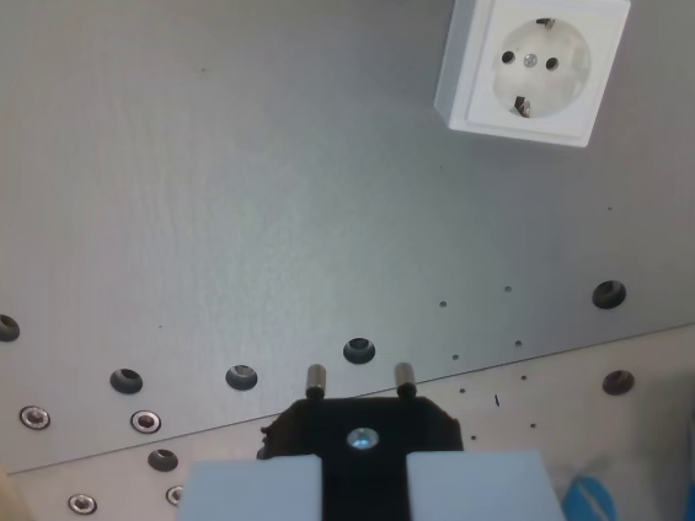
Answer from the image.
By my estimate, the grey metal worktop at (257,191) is thirty-eight centimetres from the camera.
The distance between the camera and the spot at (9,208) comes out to thirty-nine centimetres.
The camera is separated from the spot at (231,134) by thirty-seven centimetres.
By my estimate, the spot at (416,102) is thirty-six centimetres from the camera.
